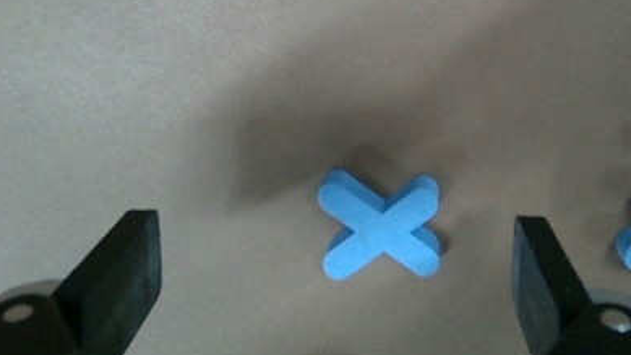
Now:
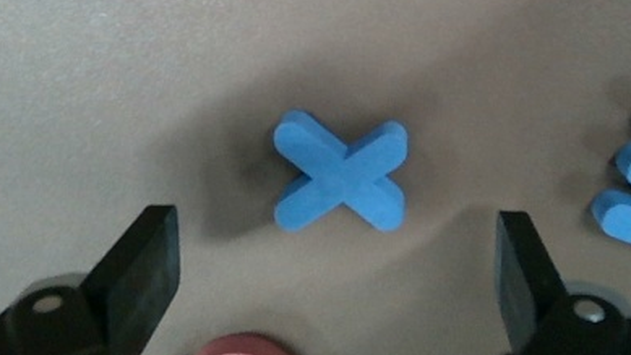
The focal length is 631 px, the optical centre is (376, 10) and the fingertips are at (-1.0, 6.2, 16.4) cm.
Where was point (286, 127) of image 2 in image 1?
[328, 187]
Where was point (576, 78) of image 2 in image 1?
[590, 126]
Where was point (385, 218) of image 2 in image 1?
[423, 264]
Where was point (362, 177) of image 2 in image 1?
[400, 228]
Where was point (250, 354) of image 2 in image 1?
out of view
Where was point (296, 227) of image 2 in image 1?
[343, 275]
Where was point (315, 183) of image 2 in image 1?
[358, 236]
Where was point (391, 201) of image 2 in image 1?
[428, 249]
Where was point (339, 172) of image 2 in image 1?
[379, 225]
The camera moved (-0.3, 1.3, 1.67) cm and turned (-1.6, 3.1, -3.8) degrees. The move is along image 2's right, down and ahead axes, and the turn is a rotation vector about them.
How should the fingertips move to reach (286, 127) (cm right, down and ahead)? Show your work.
Same point in image 1: (328, 187)
Lens distortion: small
Without the rotation = (328, 187) rotated by (1.6, -3.1, 3.8) degrees = (283, 164)
Disparity in y = 164 - 127 = 37 px
Pixels from centre = 164 - 10 = 154 px
Depth = (focal length * move down - pixels from centre * move ahead) / disparity = (631 * 1.3 - 154 * 1.67) / 37 = (820.3 - 257.18) / 37 = 563.12 / 37 = 15.2 cm
Right of the camera = (x - centre x) * depth / focal length = (286 - 376) * 15.2 / 631 = -2.2 cm
Down from the camera = (y - centre y) * depth / focal length = (127 - 10) * 15.2 / 631 = 2.8 cm
From the fingertips = (right, down, depth) - fingertips = (-2.2, 2.8, 15.2) - (-1.0, 6.2, 16.4) = (-1.2, -3.4, -1.2) cm
Would the fingertips close on that exact spot? no
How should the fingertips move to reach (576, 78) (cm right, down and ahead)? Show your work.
Same point in image 1: (590, 126)
Lens distortion: small
Without the rotation = (590, 126) rotated by (1.6, -3.1, 3.8) degrees = (544, 119)
Disparity in y = 119 - 78 = 41 px
Pixels from centre = 119 - 10 = 109 px
Depth = (focal length * move down - pixels from centre * move ahead) / disparity = (631 * 1.3 - 109 * 1.67) / 41 = (820.3 - 182.03) / 41 = 638.27 / 41 = 15.6 cm
Right of the camera = (x - centre x) * depth / focal length = (576 - 376) * 15.6 / 631 = 4.9 cm
Down from the camera = (y - centre y) * depth / focal length = (78 - 10) * 15.6 / 631 = 1.7 cm
From the fingertips = (right, down, depth) - fingertips = (4.9, 1.7, 15.6) - (-1.0, 6.2, 16.4) = (5.9, -4.5, -0.8) cm
Would the fingertips close on that exact spot? no
